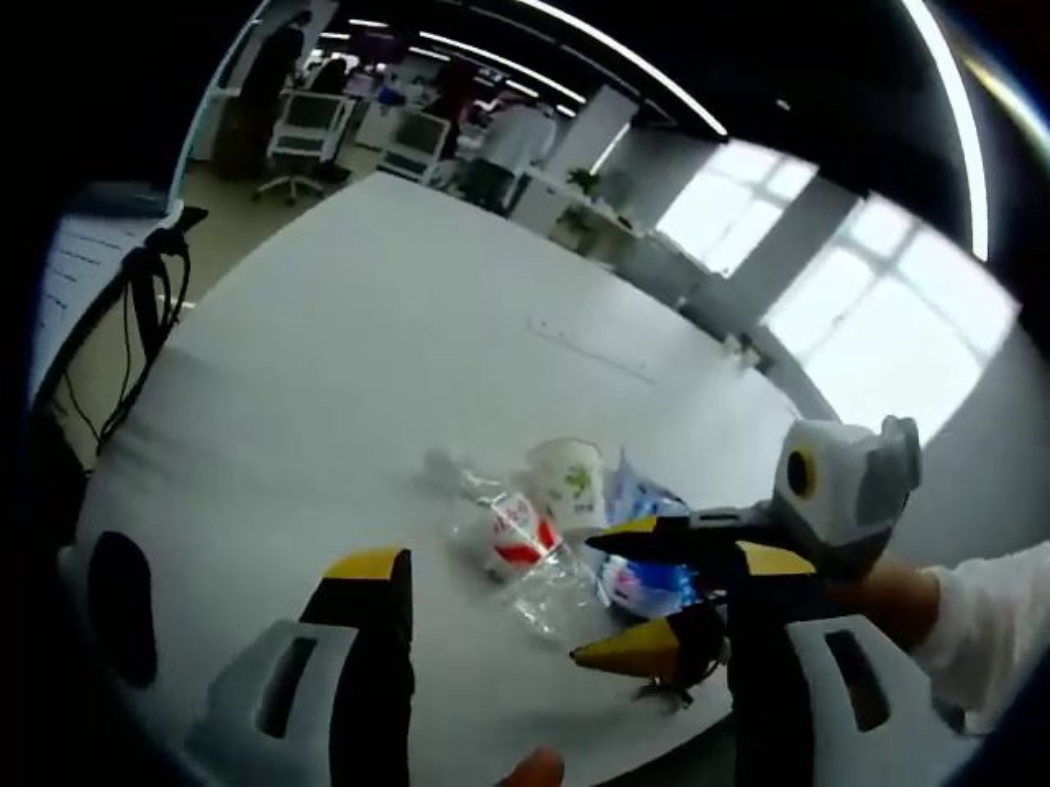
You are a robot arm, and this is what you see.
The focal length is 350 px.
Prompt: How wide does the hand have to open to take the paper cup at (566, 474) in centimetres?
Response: 6.1 cm

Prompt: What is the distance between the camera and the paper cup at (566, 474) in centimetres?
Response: 28.7 cm

